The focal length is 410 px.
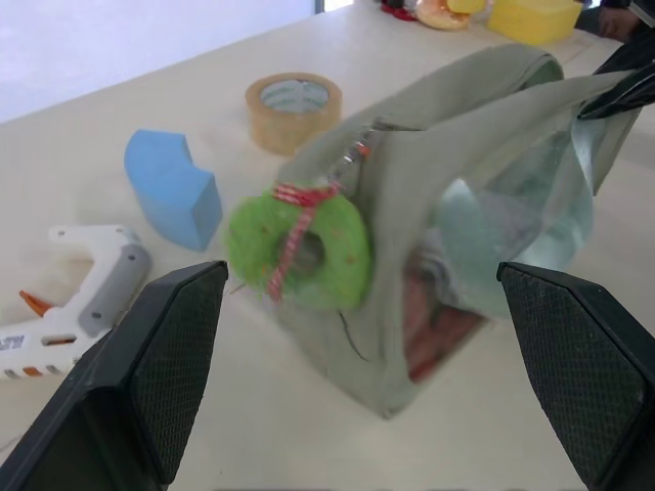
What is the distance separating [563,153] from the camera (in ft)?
0.704

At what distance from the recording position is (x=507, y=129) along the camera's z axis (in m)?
0.184

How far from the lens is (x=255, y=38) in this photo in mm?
616

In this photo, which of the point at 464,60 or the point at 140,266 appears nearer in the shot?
the point at 464,60

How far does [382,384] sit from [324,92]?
0.324m

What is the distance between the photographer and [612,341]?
0.065 meters

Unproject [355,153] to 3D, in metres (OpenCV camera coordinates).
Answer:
(0.013, -0.043, 0.184)

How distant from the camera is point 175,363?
0.232ft

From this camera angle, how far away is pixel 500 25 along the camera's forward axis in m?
0.658

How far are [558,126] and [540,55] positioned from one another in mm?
46

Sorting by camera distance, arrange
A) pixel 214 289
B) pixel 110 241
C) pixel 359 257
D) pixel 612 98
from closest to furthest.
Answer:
pixel 214 289 → pixel 359 257 → pixel 612 98 → pixel 110 241

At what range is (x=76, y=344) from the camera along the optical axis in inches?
9.72

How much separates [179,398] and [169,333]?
0.041ft

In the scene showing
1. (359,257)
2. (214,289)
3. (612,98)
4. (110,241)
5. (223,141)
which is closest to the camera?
(214,289)

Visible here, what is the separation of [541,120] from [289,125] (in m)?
0.260

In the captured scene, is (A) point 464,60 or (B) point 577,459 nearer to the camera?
(B) point 577,459

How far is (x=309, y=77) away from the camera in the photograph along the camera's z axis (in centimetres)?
44.9

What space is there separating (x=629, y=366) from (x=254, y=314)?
0.262m

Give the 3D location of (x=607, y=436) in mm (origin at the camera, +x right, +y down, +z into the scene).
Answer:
(45, 30, 64)

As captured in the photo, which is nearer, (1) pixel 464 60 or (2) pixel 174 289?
(2) pixel 174 289

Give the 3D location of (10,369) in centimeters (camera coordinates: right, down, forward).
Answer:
(-19.7, 7.6, 24.7)

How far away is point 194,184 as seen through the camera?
0.322 m

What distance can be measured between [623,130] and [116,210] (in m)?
0.395
